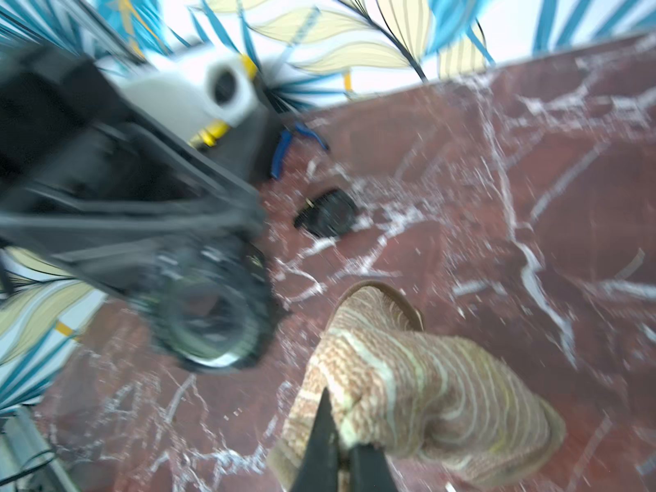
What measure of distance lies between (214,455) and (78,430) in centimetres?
31.7

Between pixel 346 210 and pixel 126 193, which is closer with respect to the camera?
pixel 126 193

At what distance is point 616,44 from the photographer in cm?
32.8

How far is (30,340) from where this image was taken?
614 millimetres

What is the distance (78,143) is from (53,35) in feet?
2.595

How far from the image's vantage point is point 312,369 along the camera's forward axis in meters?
0.094

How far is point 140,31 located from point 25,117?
74.5cm

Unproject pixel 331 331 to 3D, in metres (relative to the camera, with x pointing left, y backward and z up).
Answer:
(-0.002, -0.095, -0.027)

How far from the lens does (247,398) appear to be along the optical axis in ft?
1.163

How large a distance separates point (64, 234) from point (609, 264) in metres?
0.373

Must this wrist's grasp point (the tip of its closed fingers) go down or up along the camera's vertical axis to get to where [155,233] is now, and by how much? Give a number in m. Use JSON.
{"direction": "up", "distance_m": 0.054}

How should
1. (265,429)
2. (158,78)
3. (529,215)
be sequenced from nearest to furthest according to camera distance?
(158,78)
(529,215)
(265,429)

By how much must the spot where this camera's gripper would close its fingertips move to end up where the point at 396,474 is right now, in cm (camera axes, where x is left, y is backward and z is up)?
(-5.7, -14.9, -13.9)

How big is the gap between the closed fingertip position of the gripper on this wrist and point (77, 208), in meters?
0.113

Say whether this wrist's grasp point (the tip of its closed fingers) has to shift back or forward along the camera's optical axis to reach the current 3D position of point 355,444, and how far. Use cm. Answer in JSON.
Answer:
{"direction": "back", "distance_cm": 2.6}

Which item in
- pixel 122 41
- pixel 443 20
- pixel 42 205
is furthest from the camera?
pixel 122 41

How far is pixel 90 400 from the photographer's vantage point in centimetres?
50.6

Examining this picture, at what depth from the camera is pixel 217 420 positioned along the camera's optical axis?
0.362m

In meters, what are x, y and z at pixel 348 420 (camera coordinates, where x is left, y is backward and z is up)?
(-0.005, -0.069, -0.040)

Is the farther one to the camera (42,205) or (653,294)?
(653,294)

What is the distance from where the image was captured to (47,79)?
10.6 cm

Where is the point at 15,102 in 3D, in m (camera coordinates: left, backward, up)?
(0.109, -0.102, 0.047)

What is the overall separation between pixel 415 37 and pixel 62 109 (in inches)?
19.96

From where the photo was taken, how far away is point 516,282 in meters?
0.266

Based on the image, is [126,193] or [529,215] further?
[529,215]

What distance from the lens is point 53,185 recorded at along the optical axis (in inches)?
4.12

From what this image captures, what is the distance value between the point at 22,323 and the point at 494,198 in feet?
2.927
